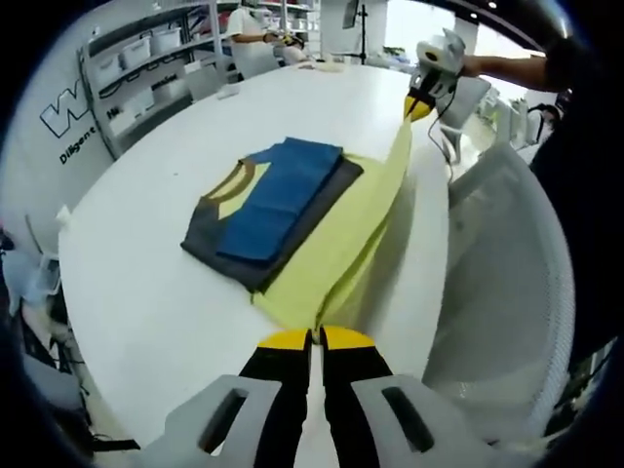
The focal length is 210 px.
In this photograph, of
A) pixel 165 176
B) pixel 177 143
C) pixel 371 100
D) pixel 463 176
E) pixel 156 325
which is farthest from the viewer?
pixel 371 100

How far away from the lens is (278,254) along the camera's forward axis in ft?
0.884

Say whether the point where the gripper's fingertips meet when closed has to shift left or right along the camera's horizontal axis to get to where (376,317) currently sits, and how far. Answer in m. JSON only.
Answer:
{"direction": "right", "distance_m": 0.075}

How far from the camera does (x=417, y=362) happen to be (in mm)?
187

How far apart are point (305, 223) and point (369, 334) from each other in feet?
0.580

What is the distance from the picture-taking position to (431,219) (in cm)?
31.0

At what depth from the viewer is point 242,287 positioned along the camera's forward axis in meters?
0.249

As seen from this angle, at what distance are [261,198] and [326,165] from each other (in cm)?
13.5

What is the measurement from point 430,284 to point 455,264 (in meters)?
0.068

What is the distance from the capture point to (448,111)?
740mm

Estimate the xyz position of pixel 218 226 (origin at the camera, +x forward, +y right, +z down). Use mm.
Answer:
(299, -151, -11)

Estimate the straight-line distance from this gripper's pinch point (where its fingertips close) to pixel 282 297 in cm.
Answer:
12.5

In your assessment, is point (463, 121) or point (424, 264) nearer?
point (424, 264)

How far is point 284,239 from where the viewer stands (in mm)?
284

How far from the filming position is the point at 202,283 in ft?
0.821

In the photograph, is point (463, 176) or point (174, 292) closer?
point (174, 292)

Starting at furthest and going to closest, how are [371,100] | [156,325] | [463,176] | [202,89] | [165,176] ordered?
1. [202,89]
2. [371,100]
3. [165,176]
4. [463,176]
5. [156,325]

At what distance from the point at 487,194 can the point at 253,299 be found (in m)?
0.412

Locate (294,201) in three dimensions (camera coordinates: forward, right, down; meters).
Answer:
(0.326, -0.033, -0.051)

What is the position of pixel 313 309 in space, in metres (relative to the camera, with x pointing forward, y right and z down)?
(0.232, -0.003, 0.089)

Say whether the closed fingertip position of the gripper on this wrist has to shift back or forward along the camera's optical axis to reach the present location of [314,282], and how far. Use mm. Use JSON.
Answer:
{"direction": "forward", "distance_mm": 128}

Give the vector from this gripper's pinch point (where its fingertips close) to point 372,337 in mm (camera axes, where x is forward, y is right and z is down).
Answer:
(85, 68, 69)

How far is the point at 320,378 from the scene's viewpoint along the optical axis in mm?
183

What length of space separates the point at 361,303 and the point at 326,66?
1.655m

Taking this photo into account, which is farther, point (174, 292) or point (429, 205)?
point (429, 205)

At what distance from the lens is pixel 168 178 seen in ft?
1.314

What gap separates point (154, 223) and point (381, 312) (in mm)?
422
